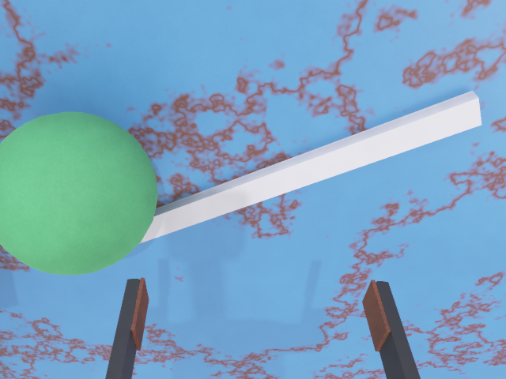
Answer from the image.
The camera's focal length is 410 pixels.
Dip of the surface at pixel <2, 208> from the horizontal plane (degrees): 36°
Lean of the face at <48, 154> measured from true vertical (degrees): 27°
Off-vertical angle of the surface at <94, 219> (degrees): 53°
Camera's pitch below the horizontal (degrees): 48°
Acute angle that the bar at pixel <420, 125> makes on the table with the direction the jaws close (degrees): 28°
